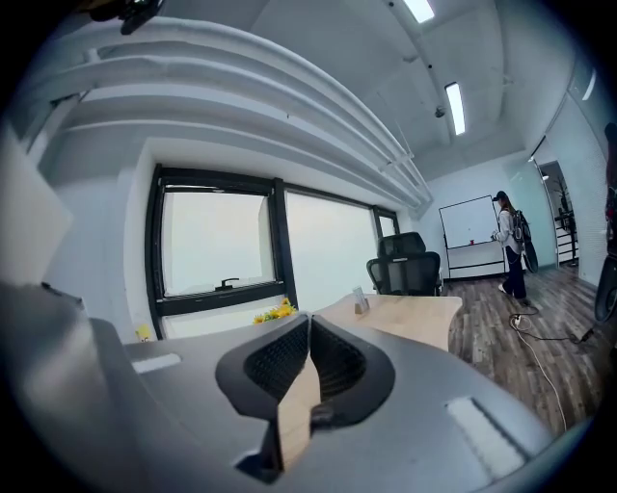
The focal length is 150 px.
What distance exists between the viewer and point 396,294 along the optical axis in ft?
3.16

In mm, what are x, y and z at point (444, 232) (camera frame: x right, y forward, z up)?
(2899, 2479, 249)

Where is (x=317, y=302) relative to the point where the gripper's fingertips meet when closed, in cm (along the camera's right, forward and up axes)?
(7.3, 119.3, -49.6)

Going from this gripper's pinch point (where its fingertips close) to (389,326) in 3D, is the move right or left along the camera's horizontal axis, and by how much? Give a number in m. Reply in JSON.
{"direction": "right", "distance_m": 0.346}

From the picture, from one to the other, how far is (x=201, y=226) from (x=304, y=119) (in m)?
0.99

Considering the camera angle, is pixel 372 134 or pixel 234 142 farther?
pixel 372 134

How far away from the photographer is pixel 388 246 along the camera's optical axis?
0.95 metres

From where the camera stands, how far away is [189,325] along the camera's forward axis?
681 mm

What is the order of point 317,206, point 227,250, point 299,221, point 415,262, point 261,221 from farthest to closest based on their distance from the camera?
point 317,206 → point 299,221 → point 261,221 → point 227,250 → point 415,262

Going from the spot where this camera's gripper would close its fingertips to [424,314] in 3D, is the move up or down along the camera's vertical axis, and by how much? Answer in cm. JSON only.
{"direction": "down", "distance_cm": 27.6}

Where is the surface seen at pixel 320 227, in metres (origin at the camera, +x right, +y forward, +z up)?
(0.103, 1.488, 0.169)

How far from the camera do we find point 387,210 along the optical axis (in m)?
2.48

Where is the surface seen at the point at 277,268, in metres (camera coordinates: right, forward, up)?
(-0.258, 1.097, -0.186)

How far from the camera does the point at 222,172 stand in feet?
3.00

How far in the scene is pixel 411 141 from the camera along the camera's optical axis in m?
2.30

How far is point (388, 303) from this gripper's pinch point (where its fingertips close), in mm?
880

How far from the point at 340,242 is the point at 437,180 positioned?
9.823ft

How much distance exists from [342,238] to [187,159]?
159.9 cm

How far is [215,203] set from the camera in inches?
36.53

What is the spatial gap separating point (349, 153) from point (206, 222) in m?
1.38

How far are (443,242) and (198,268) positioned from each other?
414.3 cm

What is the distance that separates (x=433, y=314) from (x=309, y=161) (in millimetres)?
1282

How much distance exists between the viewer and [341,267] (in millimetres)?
1584

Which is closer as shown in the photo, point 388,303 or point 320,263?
point 388,303

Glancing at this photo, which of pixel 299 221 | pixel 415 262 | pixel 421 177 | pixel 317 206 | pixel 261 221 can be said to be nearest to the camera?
pixel 415 262

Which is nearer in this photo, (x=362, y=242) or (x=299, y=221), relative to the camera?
(x=299, y=221)

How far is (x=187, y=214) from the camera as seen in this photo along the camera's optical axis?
0.80 meters
